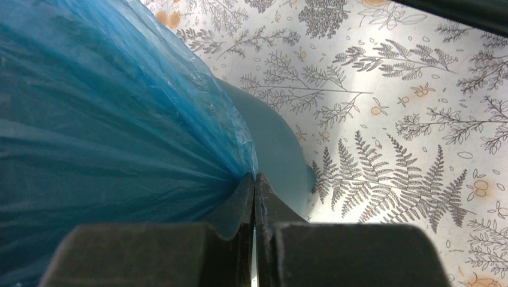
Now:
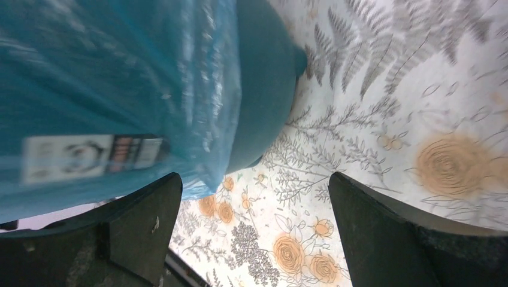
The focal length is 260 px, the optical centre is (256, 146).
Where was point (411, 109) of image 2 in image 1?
hidden
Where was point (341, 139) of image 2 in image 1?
hidden
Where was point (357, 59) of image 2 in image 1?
[358, 194]
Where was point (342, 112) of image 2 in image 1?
hidden
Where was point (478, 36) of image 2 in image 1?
[455, 219]
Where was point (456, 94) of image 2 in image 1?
hidden
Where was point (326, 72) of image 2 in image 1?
[330, 193]
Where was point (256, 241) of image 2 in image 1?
out of view
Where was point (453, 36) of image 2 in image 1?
[438, 211]
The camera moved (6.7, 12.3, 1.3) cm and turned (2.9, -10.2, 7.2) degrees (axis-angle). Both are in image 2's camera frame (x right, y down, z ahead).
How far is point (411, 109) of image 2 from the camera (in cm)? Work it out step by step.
Same point in image 1: hidden, so can't triangulate
Depth by eye ≈ 19.7 cm
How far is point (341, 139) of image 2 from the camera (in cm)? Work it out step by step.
Same point in image 1: hidden, so can't triangulate
Depth by eye ≈ 23.6 cm
